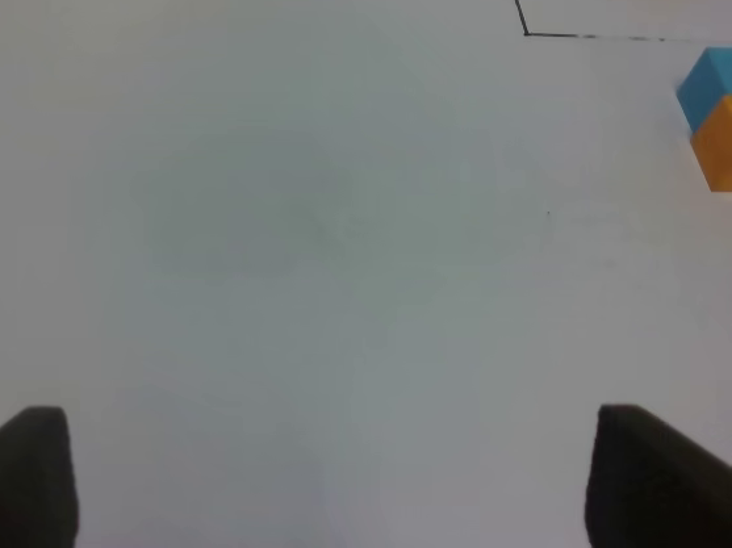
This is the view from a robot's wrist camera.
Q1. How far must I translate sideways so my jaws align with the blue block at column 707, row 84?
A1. About 227 mm right, I think.

